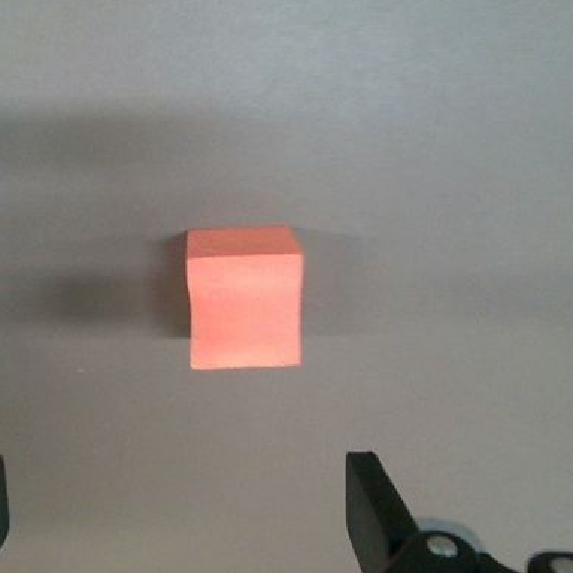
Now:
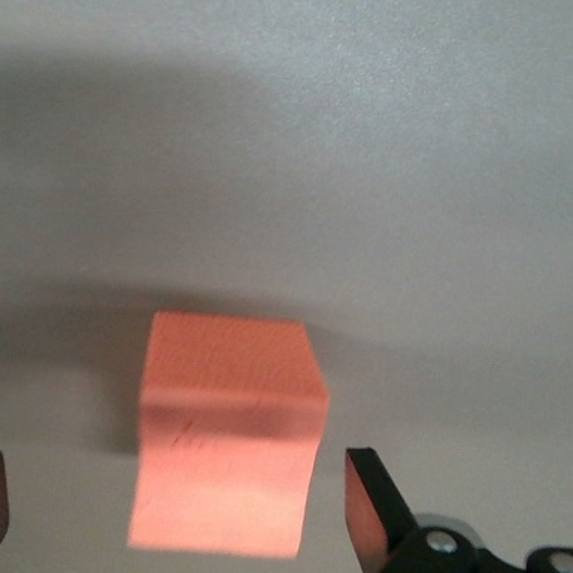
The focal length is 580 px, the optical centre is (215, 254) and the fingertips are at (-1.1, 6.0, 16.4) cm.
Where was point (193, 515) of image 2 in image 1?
[230, 343]
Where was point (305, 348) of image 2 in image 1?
[291, 238]
